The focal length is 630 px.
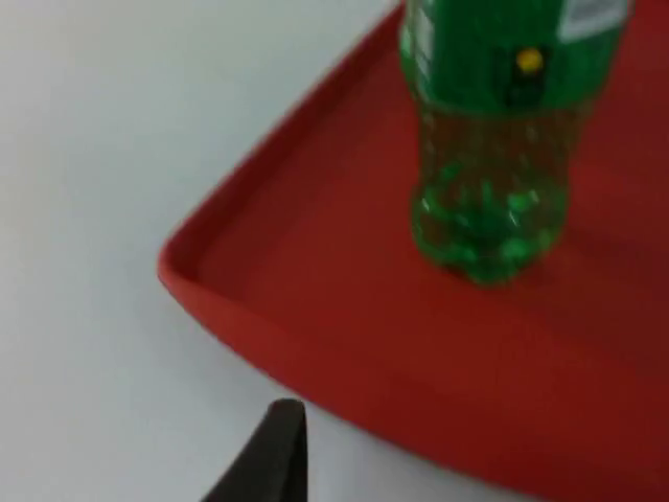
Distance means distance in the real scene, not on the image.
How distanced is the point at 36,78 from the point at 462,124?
0.323 meters

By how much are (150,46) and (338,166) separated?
18.6cm

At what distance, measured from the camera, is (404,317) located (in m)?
0.269

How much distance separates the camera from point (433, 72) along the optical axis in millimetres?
197

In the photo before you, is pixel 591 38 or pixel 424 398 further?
pixel 424 398

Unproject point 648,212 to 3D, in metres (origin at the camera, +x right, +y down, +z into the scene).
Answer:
(0.145, -0.026, 0.296)

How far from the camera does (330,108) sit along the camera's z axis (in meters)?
0.357

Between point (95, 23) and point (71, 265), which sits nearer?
point (71, 265)

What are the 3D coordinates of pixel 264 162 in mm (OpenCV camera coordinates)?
(-35, -55, 327)

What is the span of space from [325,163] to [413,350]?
12.3 cm

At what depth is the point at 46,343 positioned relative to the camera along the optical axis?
279mm

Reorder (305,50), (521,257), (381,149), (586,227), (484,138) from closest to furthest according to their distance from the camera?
(484,138) → (521,257) → (586,227) → (381,149) → (305,50)

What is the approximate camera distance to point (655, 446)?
226 millimetres

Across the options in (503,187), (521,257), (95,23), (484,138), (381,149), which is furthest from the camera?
(95,23)

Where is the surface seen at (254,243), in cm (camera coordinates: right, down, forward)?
(-3.8, -1.2, 30.3)

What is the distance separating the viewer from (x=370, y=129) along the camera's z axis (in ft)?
1.150

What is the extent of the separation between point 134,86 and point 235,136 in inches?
3.50

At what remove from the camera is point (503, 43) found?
0.583 ft

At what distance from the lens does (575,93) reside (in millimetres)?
192

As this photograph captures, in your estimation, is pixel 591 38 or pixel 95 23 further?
pixel 95 23

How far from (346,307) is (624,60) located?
0.780ft

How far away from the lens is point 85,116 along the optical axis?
1.260 feet

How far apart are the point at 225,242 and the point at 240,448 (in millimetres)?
102
